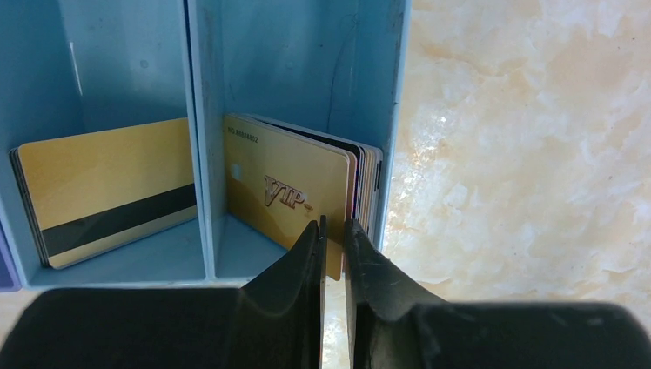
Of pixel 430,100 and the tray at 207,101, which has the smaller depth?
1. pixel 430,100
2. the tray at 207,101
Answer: 2. the tray at 207,101
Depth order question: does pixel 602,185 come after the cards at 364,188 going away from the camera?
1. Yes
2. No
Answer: 1. Yes
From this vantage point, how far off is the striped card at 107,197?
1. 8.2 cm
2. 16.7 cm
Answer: 2. 16.7 cm
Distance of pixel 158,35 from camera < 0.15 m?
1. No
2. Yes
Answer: 1. No
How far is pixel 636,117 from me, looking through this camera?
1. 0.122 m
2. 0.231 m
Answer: 2. 0.231 m
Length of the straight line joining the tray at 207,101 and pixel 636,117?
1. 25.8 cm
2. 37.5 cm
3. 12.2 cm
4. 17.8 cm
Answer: 1. 25.8 cm
